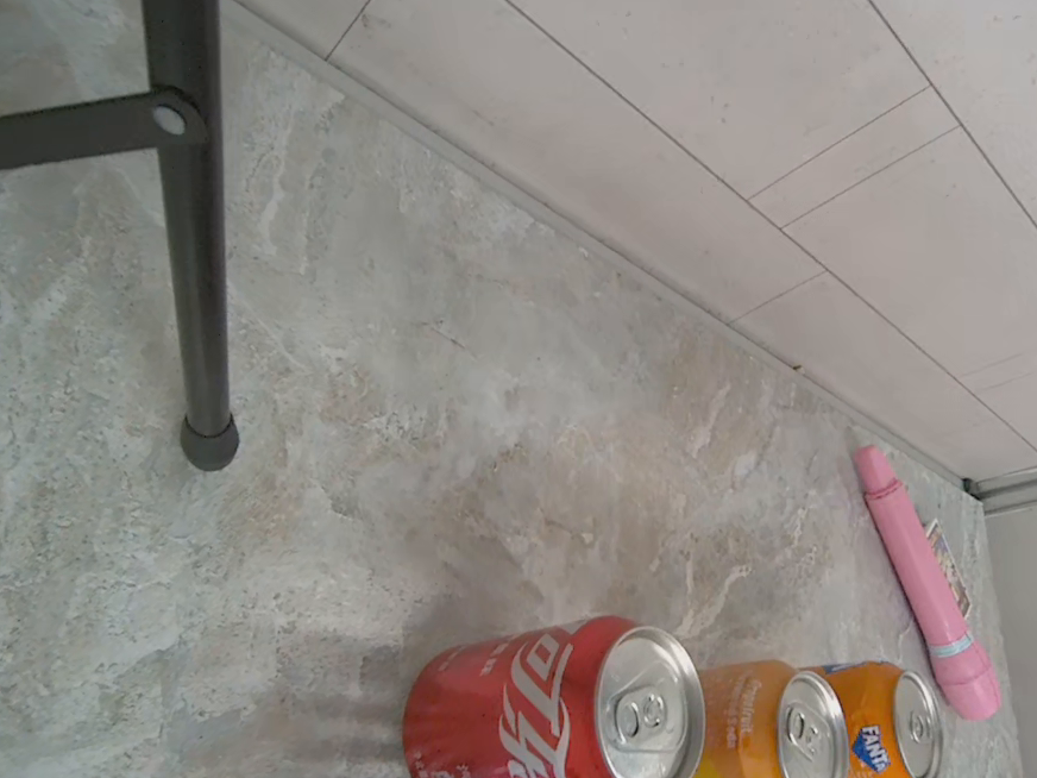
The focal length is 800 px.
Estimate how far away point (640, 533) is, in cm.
45.1
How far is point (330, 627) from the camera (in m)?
0.31
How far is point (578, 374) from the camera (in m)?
0.45
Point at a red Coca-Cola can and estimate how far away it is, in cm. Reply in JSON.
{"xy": [553, 720], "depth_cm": 25.5}
